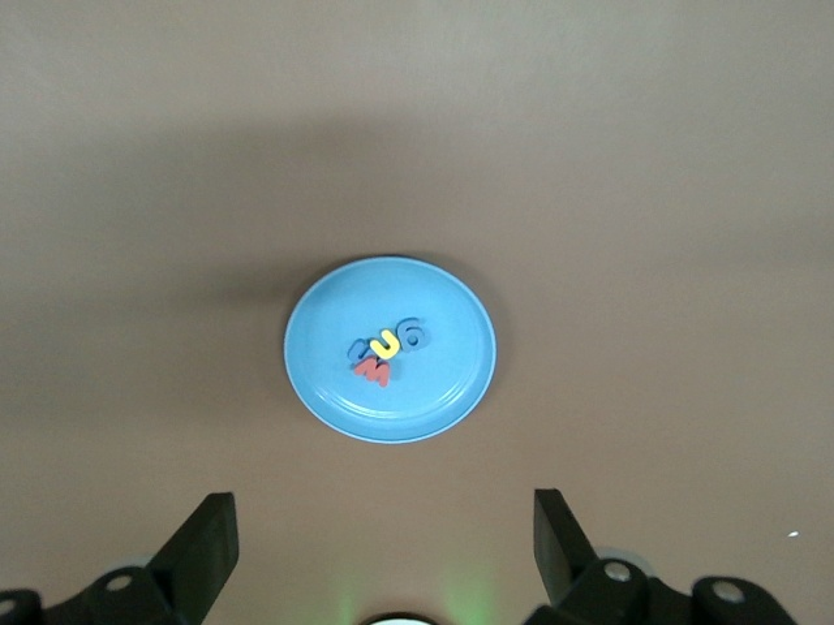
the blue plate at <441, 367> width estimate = 0.199 metres.
